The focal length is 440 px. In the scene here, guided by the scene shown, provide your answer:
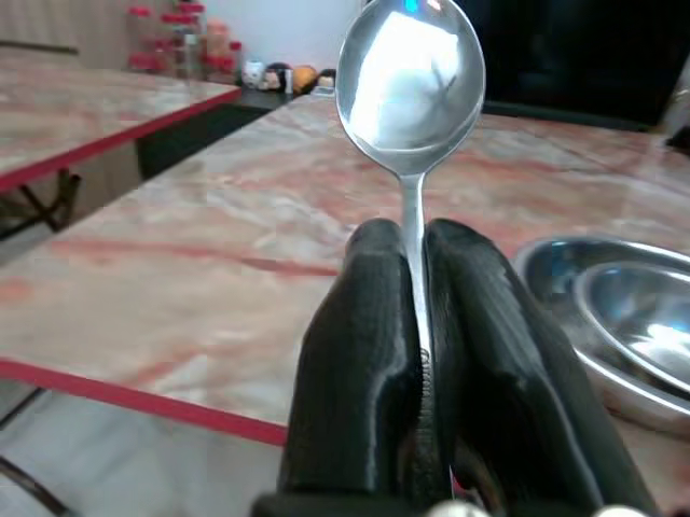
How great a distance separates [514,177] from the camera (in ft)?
1.768

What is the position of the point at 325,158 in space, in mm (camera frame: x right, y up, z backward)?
(-25, 121, -553)

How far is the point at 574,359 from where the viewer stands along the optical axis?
0.065 m

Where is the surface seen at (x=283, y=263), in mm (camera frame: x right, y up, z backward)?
(-46, -7, -328)

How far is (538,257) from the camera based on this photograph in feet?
0.905

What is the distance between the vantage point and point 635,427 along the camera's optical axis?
0.210 meters

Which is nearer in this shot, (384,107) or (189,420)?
(384,107)

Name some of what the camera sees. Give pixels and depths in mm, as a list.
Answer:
- shiny silver metal spoon (410, 78): 118 mm

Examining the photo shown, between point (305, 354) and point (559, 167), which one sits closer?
point (305, 354)

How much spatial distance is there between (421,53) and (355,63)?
0.059ft

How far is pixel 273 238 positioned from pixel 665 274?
0.275m

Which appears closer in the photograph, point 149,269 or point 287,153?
point 149,269

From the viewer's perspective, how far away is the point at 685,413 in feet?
0.576

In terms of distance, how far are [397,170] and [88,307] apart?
23.7 centimetres

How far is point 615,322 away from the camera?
0.819 ft

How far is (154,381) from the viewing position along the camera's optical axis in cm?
22.3

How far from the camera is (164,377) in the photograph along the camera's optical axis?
0.225m

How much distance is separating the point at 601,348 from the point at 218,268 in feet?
0.801
